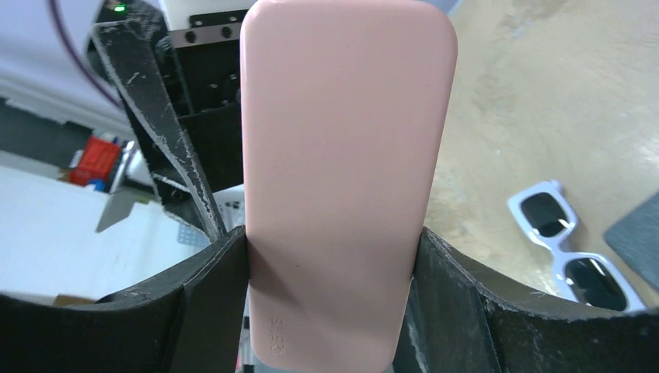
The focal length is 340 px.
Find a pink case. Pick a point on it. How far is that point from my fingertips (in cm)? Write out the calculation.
Where the fingertips would meet: at (331, 251), depth ≈ 14.8 cm
Pink case: at (349, 64), depth ≈ 10.9 cm
Ahead = object depth − fingertip depth = 10.9 − 14.8 = -3.9 cm
Right of the fingertips ≈ 0.6 cm
Down from the fingertips ≈ -6.7 cm
Total distance = √(ahead² + right² + down²) = √((-3.9)² + 0.6² + (-6.7)²) = 7.8 cm
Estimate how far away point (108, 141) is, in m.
2.880
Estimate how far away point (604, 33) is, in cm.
35.1
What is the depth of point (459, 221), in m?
0.428
